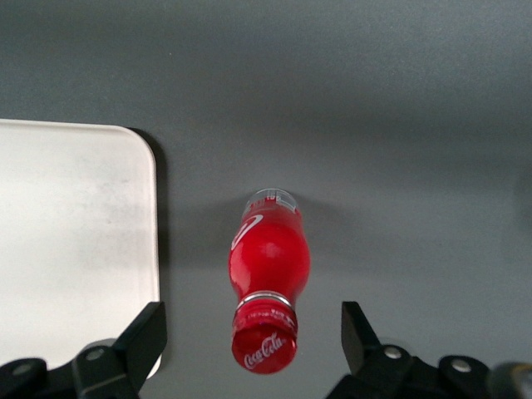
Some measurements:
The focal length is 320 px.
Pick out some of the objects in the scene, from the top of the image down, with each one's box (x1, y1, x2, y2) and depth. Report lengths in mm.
- white tray: [0, 120, 159, 368]; 301 mm
- red Coca-Cola bottle: [229, 189, 310, 374]; 165 mm

